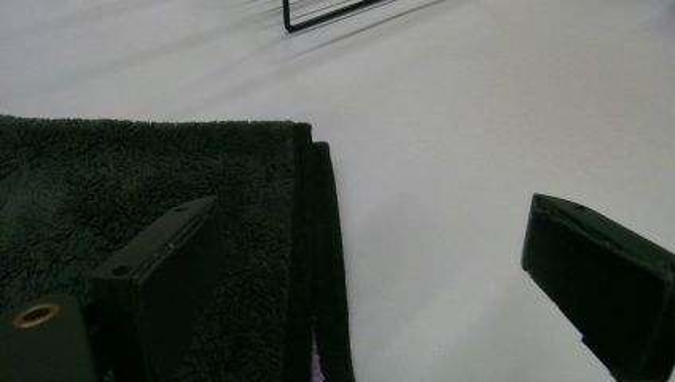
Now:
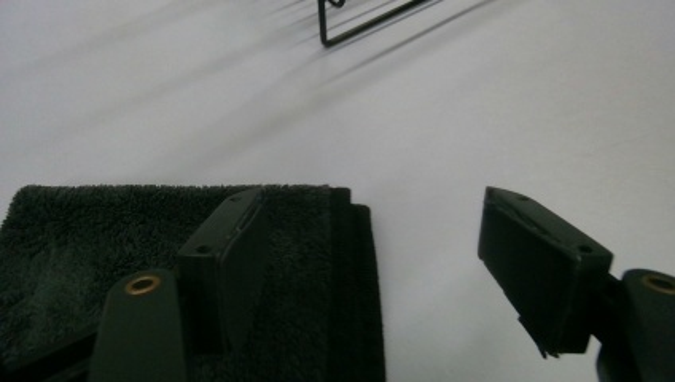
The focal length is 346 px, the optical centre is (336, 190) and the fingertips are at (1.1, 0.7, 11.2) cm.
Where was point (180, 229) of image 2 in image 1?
[153, 158]
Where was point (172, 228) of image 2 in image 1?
[146, 157]
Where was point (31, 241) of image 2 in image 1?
[2, 163]
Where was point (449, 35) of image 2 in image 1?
[396, 27]
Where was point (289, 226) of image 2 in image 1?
[256, 152]
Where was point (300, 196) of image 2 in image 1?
[266, 127]
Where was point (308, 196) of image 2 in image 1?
[273, 127]
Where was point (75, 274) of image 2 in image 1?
[47, 190]
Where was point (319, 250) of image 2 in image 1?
[284, 171]
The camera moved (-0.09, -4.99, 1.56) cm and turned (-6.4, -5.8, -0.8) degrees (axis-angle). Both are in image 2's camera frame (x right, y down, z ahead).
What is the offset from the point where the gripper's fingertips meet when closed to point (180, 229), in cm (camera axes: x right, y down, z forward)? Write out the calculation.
Same point in image 1: (153, 158)
Lens distortion: small
With the camera's turn undone = (153, 158) rotated by (6.4, 5.8, 0.8) degrees = (194, 119)
Disparity in y = 119 − 229 = -110 px
Pixels from centre = 119 − 190 = -71 px
Depth = (focal length × move down − pixels from centre × move ahead) / disparity = (346 × (-4.99) − (-71) × 1.56) / (-110) = (-1726.54 − (-110.76)) / (-110) = -1615.78 / (-110) = 14.7 cm
Right of the camera = (x − centre x) × depth / focal length = (180 − 336) × 14.7 / 346 = -6.6 cm
Down from the camera = (y − centre y) × depth / focal length = (229 − 190) × 14.7 / 346 = 1.7 cm
From the fingertips = (right, down, depth) − fingertips = (-6.6, 1.7, 14.7) − (1.1, 0.7, 11.2) = (-7.7, 1.0, 3.5) cm
Between the fingers? no
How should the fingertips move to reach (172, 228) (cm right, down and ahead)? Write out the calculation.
Same point in image 1: (146, 157)
Lens distortion: small
With the camera's turn undone = (146, 157) rotated by (6.4, 5.8, 0.8) degrees = (187, 118)
Disparity in y = 118 − 228 = -110 px
Pixels from centre = 118 − 190 = -72 px
Depth = (focal length × move down − pixels from centre × move ahead) / disparity = (346 × (-4.99) − (-72) × 1.56) / (-110) = (-1726.54 − (-112.32)) / (-110) = -1614.22 / (-110) = 14.7 cm
Right of the camera = (x − centre x) × depth / focal length = (172 − 336) × 14.7 / 346 = -7.0 cm
Down from the camera = (y − centre y) × depth / focal length = (228 − 190) × 14.7 / 346 = 1.6 cm
From the fingertips = (right, down, depth) − fingertips = (-7.0, 1.6, 14.7) − (1.1, 0.7, 11.2) = (-8.1, 0.9, 3.5) cm
Between the fingers? no
